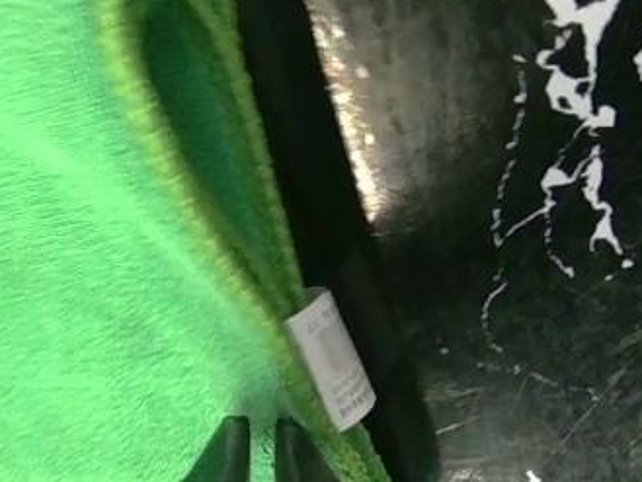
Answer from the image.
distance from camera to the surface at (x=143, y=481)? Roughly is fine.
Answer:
0.17 metres
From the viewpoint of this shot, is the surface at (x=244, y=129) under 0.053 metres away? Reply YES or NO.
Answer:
NO
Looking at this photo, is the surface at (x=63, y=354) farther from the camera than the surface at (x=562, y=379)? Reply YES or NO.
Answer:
YES
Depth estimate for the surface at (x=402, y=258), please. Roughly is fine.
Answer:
0.14 metres
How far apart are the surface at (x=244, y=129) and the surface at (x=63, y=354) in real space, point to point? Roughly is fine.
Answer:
0.07 metres
